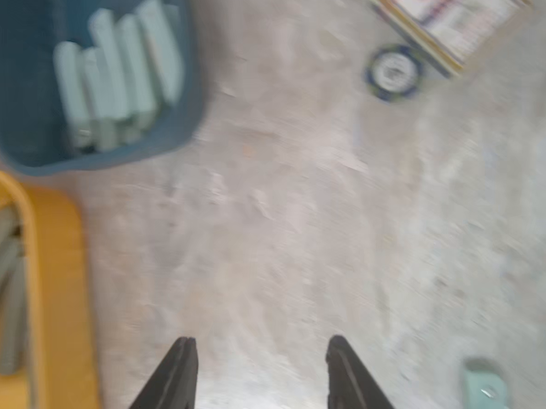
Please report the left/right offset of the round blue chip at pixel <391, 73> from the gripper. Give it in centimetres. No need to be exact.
10 right
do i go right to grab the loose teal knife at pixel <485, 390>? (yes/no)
Yes.
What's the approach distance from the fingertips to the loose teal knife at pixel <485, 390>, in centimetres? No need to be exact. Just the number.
6
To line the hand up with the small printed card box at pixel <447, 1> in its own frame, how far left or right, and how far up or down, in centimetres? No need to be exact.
13 right, 9 up
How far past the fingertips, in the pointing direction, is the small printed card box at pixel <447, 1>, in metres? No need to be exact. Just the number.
0.18
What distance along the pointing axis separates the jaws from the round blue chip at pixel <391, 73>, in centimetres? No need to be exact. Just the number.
18
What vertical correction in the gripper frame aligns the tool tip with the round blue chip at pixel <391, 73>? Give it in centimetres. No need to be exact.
4 up
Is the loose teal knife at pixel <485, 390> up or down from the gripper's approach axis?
down
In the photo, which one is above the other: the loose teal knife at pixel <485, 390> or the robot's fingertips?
The robot's fingertips.
